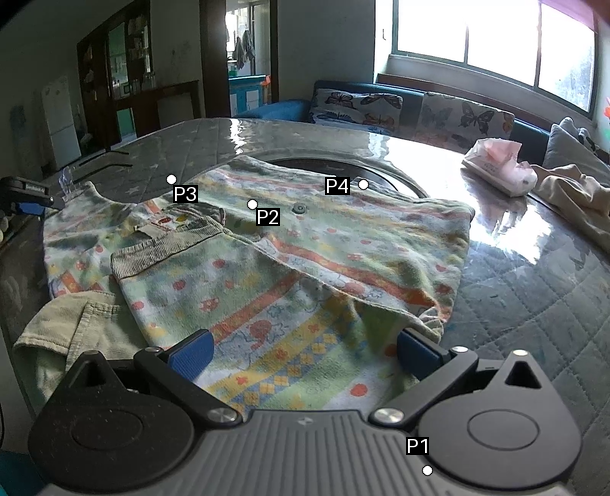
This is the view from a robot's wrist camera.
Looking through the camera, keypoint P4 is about thirty-four centimetres away.
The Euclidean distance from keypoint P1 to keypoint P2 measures twenty-nine centimetres.
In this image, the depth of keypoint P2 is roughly thirty centimetres.
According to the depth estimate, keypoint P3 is thirty-seven centimetres from the camera.
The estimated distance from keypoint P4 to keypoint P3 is twenty-seven centimetres.
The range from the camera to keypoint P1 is four centimetres.
